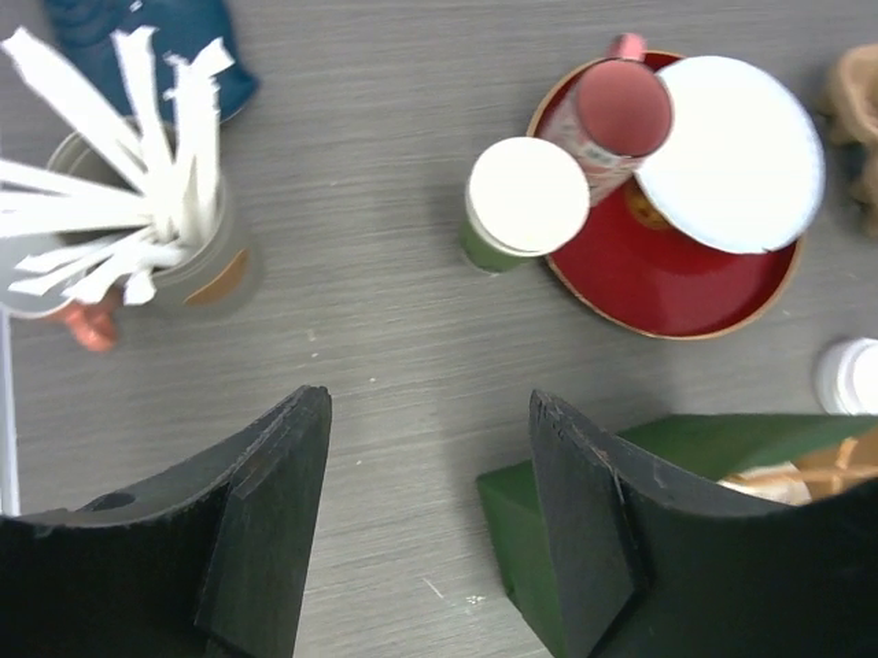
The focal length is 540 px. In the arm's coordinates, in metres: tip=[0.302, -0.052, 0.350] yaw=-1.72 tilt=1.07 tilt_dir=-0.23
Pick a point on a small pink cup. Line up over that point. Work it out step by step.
Small pink cup: pixel (611, 122)
Spot straight below the gripper: (377, 423)
Offset right in the image ≈ 0.174 m
Offset up in the image ≈ 0.230 m
Image right, in the arm's axes = (cos(yaw), sin(yaw)) = (cos(-1.72), sin(-1.72)) = (-0.149, -0.989)
Image up, in the arm's axes = (-sin(yaw), cos(yaw)) = (0.989, -0.149)
Move = offset right * image right + offset up * image up = 0.174 * (-0.149, -0.989) + 0.230 * (0.989, -0.149) = (0.202, -0.206) m
Goal = tip + move = (0.302, -0.052) + (0.202, -0.206) = (0.504, -0.258) m
Length of the move = sqrt(0.202^2 + (-0.206)^2) = 0.289 m
Lined up to begin with (within 0.02 m)? 0.289 >= 0.02, so no
